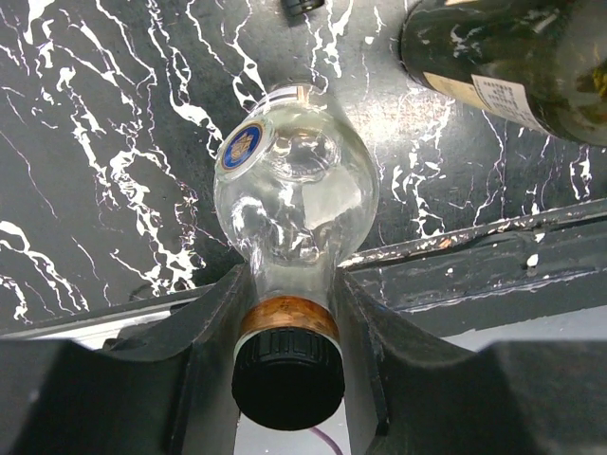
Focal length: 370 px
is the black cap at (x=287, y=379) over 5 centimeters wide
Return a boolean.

false

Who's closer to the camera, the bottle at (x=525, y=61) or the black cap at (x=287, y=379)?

black cap

